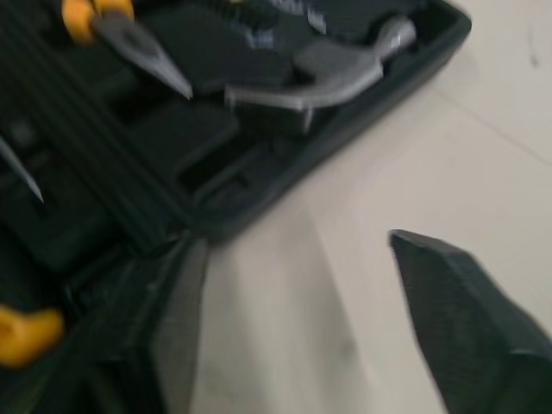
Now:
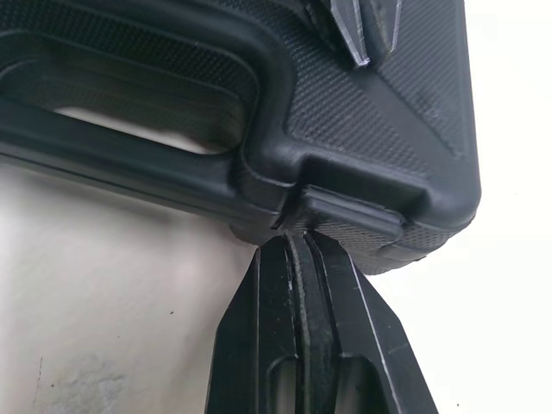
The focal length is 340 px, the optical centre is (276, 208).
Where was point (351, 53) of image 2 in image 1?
moved
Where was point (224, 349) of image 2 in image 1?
on the gripper
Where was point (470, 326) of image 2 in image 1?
out of view
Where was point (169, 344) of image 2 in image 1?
out of view
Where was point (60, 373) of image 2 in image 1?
out of view
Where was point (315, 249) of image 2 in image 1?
on the gripper
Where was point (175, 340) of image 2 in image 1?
out of view
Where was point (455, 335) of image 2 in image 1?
out of view
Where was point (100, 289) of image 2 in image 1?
out of view
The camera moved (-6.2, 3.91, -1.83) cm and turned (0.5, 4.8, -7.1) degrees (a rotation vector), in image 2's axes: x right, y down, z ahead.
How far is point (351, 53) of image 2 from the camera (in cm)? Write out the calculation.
Match in image 1: it moved, so can't triangulate
Depth: about 8.5 cm
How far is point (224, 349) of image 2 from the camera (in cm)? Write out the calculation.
Match in image 1: it moves with the camera, so can't triangulate
Depth: about 5.8 cm
